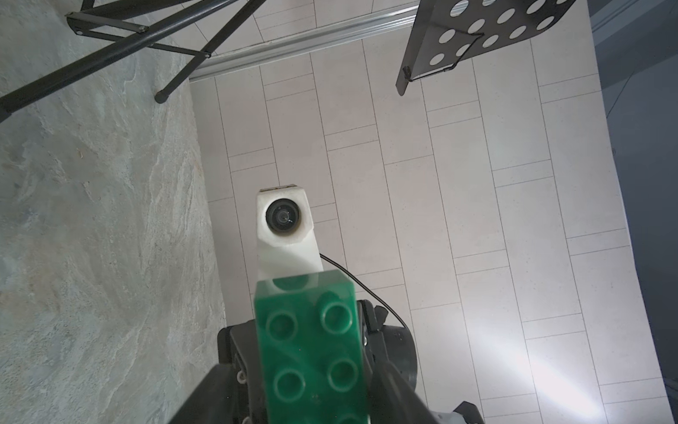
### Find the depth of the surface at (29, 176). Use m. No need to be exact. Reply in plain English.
The surface at (29, 176) is at a depth of 0.24 meters.

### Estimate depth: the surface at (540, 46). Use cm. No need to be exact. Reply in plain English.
Measured from the camera, the surface at (540, 46) is 71 centimeters away.

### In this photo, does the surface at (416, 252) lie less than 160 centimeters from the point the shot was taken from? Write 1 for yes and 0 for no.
1

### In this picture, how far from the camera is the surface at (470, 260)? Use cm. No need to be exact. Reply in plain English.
The distance between the lens and the surface at (470, 260) is 69 centimeters.

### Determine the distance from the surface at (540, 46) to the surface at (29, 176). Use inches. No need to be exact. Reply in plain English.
The real-world distance between the surface at (540, 46) and the surface at (29, 176) is approximately 37 inches.

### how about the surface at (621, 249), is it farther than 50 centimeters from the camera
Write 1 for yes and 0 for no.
1

